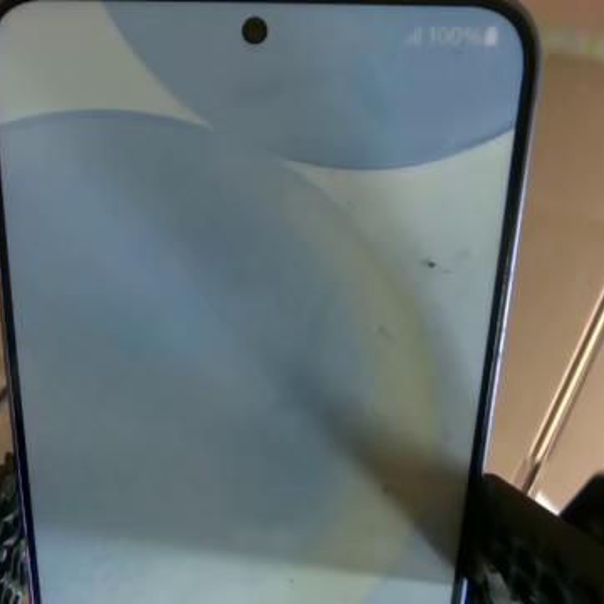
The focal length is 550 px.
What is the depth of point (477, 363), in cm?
8.1
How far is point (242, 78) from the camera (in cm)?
7.4
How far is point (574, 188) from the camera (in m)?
0.813
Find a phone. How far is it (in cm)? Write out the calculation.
Pixel: (259, 151)
Edge pixels: (0, 301), (505, 301)
Span in the image = 505 - 0 = 505 px
Real span ≈ 7.5 cm
Depth = focal length * real span / span in the image = 550 * 7.5 / 505 = 8.2 cm
